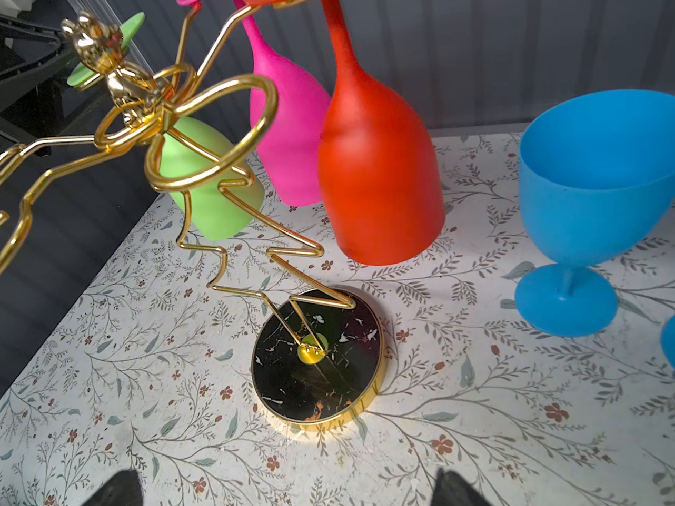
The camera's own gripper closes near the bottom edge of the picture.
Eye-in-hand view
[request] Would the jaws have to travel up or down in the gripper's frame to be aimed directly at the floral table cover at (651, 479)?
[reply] Down
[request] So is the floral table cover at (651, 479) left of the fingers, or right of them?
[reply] Right
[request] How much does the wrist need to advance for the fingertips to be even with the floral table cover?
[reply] Roughly 9.6 cm
